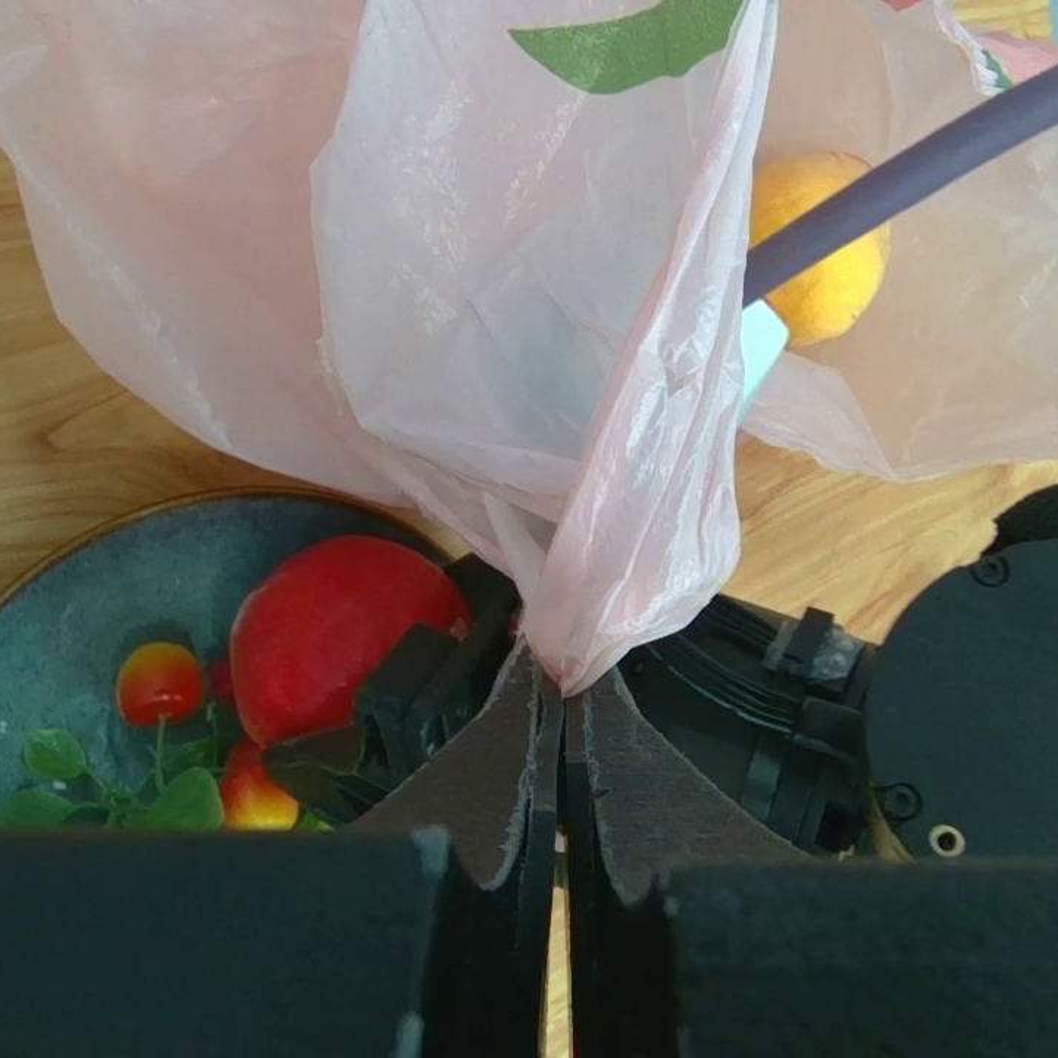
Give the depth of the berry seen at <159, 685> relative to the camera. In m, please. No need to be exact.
Approximately 0.28 metres

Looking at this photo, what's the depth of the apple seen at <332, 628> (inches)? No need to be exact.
Approximately 10 inches

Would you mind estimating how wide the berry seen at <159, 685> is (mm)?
Approximately 24 millimetres

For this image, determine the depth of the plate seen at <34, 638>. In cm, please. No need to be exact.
Approximately 27 centimetres

